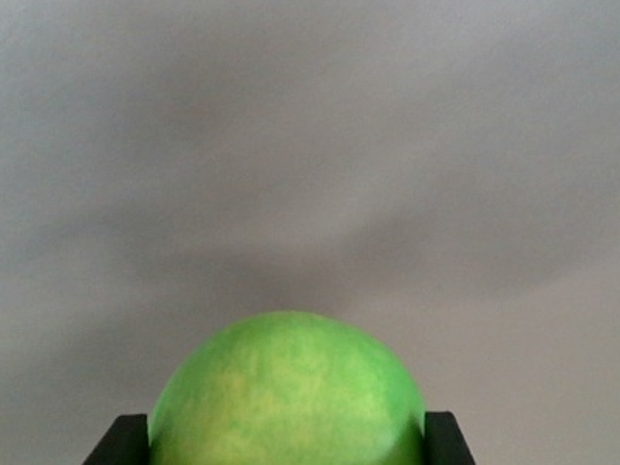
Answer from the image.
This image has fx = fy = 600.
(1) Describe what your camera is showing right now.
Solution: A round green object, which looks like a fruit such as an apple, sits between two dark gripper fingers in front of a plain greyish surface with soft shadows.
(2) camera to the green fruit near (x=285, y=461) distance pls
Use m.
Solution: about 0.137 m
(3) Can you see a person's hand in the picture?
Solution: No, there isn't one.
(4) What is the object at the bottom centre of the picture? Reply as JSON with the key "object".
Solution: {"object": "round green fruit"}
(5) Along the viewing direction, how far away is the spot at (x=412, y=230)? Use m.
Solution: about 0.261 m
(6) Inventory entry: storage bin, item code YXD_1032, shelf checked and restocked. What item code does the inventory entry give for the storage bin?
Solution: YXD_1032
